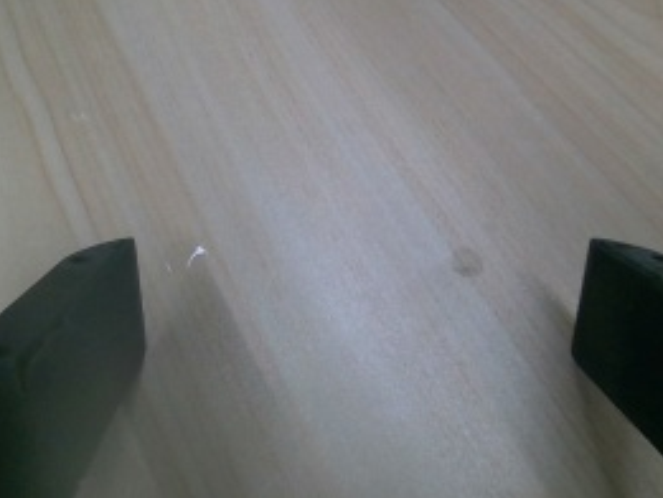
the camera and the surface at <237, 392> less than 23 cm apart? Yes.
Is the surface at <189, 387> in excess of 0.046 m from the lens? Yes.
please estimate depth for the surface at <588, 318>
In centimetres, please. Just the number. 8.8
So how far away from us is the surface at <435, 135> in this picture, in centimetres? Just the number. 12.7
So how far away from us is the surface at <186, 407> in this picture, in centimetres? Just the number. 9.7
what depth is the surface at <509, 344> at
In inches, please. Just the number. 4.1
